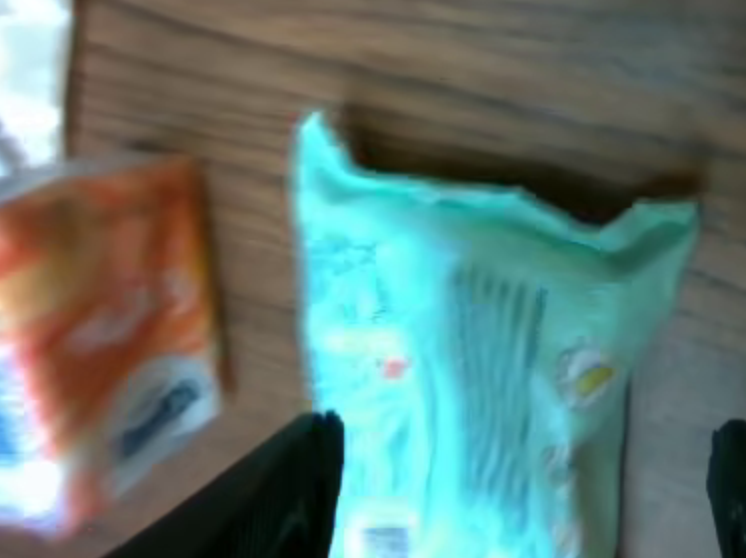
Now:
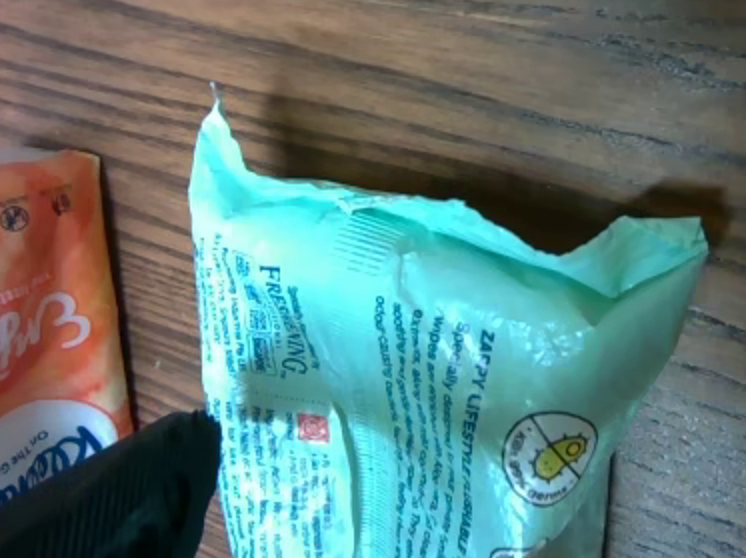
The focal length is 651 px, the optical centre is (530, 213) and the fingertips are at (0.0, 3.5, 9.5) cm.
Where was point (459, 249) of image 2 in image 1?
[514, 231]
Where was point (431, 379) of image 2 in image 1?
[494, 327]
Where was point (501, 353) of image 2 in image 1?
[549, 305]
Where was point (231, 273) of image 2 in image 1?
[330, 251]
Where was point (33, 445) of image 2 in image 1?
[155, 393]
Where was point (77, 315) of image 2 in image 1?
[184, 287]
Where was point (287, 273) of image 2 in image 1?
[377, 250]
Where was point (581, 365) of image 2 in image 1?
[607, 312]
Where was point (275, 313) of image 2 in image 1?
[367, 281]
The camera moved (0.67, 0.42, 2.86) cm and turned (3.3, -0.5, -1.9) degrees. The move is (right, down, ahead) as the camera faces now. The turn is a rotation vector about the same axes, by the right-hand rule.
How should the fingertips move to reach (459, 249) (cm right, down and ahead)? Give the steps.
Same point in image 1: (514, 231)
Lens distortion: small
Without the rotation = (514, 231) rotated by (-3.3, 0.5, 1.9) degrees = (518, 268)
Parallax in x = 518 - 459 = 59 px
Pixels from centre = 518 - 530 = -12 px
Depth = (focal length * move right - pixels from centre * move ahead) / parallax = (651 * 0.67 - (-12) * 2.86) / 59 = (436.17 - (-34.32)) / 59 = 470.49 / 59 = 8.0 cm
Right of the camera = (x - centre x) * depth / focal length = (459 - 530) * 8.0 / 651 = -0.9 cm
Down from the camera = (y - centre y) * depth / focal length = (249 - 213) * 8.0 / 651 = 0.4 cm
Offset = (right, down, depth) - fingertips = (-0.9, 0.4, 8.0) - (0.0, 3.5, 9.5) = (-0.9, -3.1, -1.5) cm
Is that point where the fingertips would close? no
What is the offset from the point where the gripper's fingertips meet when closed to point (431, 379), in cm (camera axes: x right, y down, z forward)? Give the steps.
Same point in image 1: (494, 327)
Lens distortion: small
Without the rotation = (494, 327) rotated by (-3.3, 0.5, 1.9) degrees = (495, 365)
Parallax in x = 495 - 431 = 64 px
Pixels from centre = 495 - 530 = -35 px
Depth = (focal length * move right - pixels from centre * move ahead) / parallax = (651 * 0.67 - (-35) * 2.86) / 64 = (436.17 - (-100.1)) / 64 = 536.27 / 64 = 8.4 cm
Right of the camera = (x - centre x) * depth / focal length = (431 - 530) * 8.4 / 651 = -1.3 cm
Down from the camera = (y - centre y) * depth / focal length = (379 - 213) * 8.4 / 651 = 2.1 cm
Offset = (right, down, depth) - fingertips = (-1.3, 2.1, 8.4) - (0.0, 3.5, 9.5) = (-1.3, -1.4, -1.1) cm
Is that point where the fingertips would close? maybe
